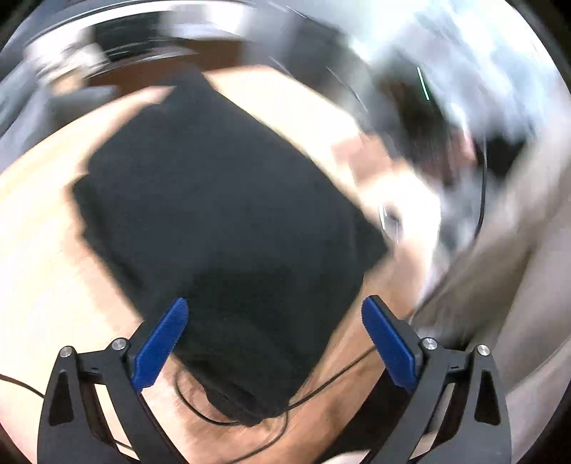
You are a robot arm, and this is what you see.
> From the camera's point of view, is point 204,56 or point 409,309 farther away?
Point 204,56.
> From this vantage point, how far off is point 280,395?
13.6 centimetres.
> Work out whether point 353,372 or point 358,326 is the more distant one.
Point 358,326.
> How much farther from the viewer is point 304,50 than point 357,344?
82.5 centimetres.
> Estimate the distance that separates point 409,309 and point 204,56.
163.2 centimetres.
